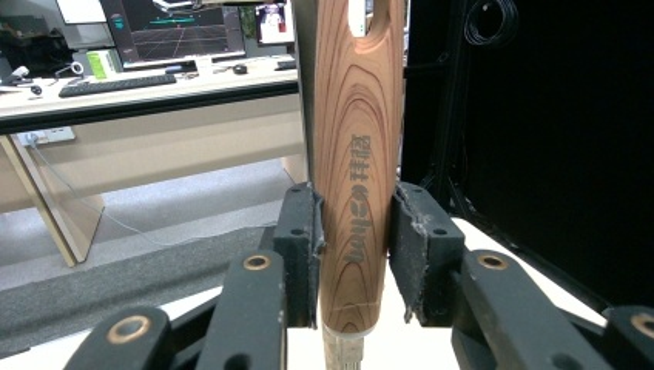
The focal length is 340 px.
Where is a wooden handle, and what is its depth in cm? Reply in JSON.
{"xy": [357, 107], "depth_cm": 9.3}
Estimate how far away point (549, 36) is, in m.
1.008
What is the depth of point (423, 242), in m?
0.078
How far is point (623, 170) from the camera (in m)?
0.895
